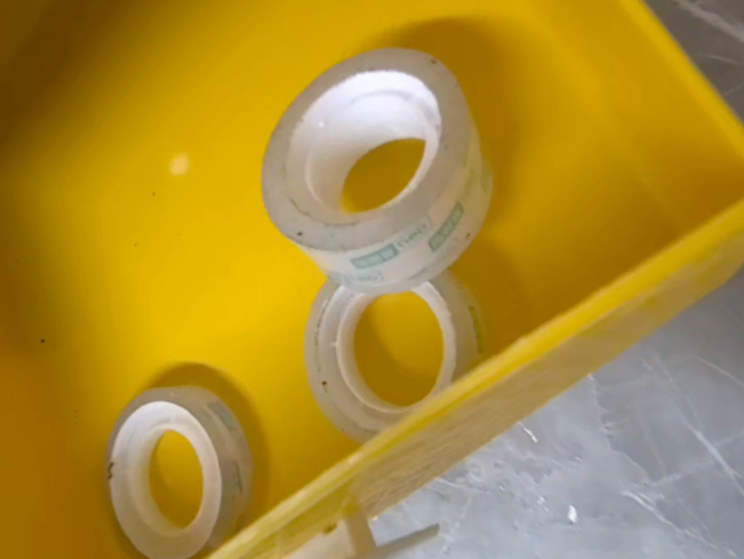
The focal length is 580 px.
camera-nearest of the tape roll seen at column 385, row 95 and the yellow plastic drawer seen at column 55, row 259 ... The tape roll
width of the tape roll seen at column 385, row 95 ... 4.5cm
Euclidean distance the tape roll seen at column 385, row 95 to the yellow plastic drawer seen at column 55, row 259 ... 12.7cm
